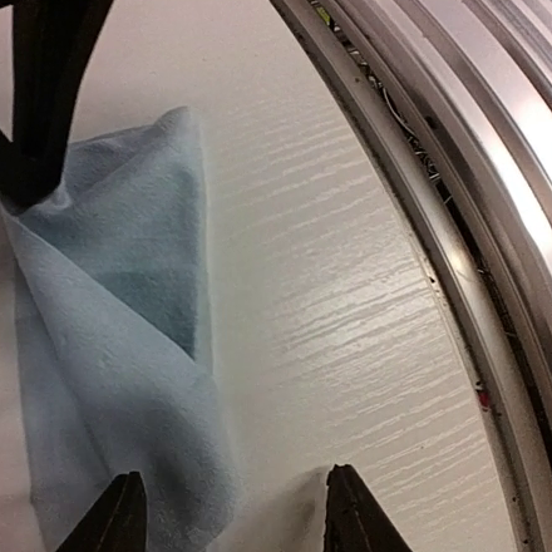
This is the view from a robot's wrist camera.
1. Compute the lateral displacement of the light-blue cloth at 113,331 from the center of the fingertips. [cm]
left 2.9 centimetres
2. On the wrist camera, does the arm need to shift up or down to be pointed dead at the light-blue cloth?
up
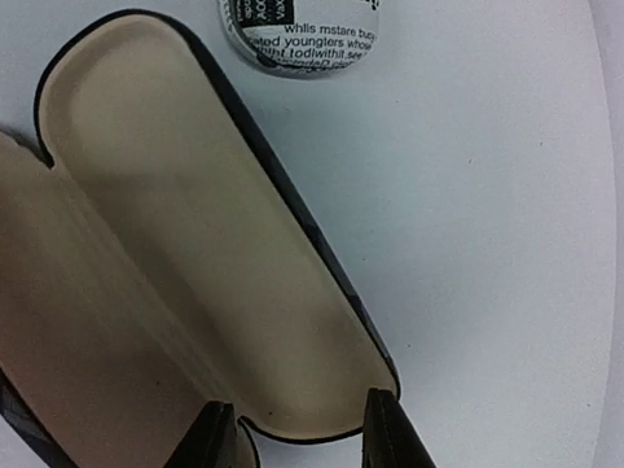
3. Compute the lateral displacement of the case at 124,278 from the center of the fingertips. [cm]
left 4.9 centimetres
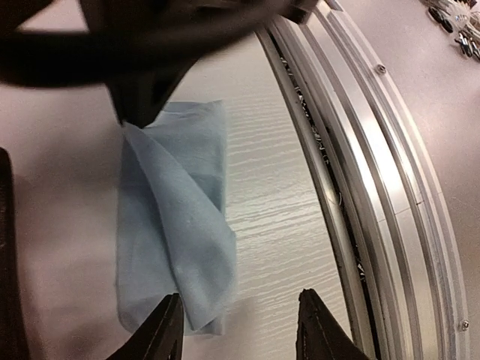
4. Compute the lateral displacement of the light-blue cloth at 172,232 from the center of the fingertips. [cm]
left 2.8 centimetres
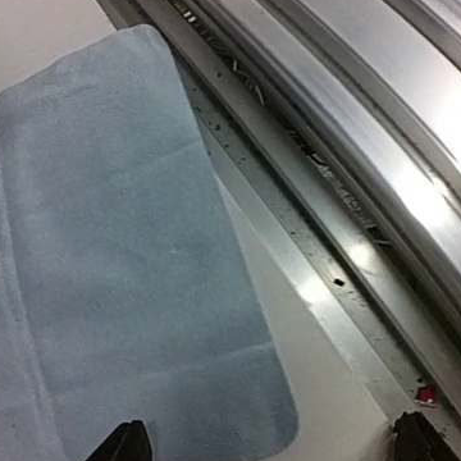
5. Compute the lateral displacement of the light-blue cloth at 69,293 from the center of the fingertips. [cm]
left 5.4 centimetres
